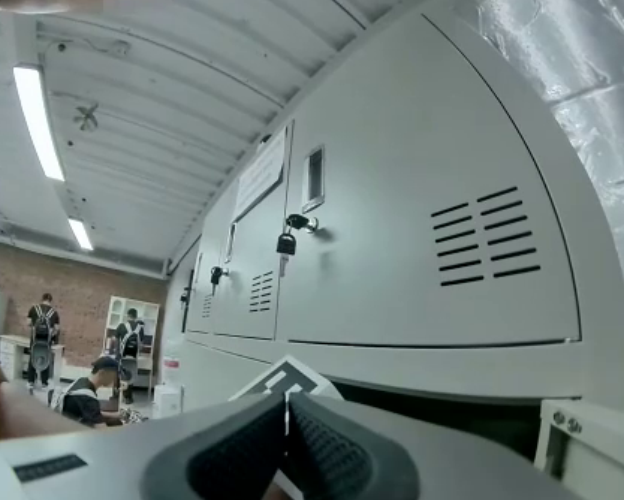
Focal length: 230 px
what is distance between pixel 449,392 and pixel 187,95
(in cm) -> ~190.2 centimetres.
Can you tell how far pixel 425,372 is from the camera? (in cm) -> ~13.7 centimetres.
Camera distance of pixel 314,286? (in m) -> ~0.250 metres.
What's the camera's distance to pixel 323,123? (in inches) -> ~13.3 inches.
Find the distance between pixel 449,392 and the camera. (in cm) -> ~12.0 centimetres.
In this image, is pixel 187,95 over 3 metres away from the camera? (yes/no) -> No.
